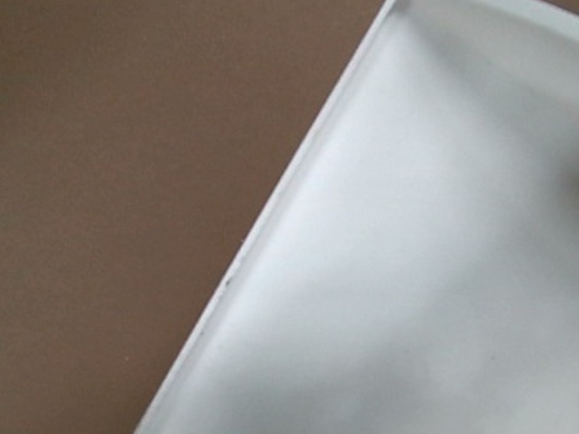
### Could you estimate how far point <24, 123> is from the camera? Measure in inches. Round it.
14 inches

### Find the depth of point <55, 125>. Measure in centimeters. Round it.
36 centimeters

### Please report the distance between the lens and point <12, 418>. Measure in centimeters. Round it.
38 centimeters

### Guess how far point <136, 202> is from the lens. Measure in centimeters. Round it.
37 centimeters

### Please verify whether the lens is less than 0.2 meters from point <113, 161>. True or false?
false

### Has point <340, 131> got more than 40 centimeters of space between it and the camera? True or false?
false

